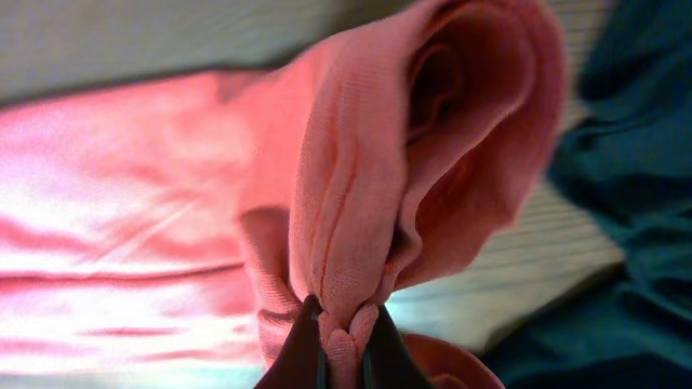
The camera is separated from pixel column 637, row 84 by 139 millimeters.
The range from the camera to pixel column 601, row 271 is 182 millimeters.
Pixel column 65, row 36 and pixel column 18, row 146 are 60 millimeters apart.
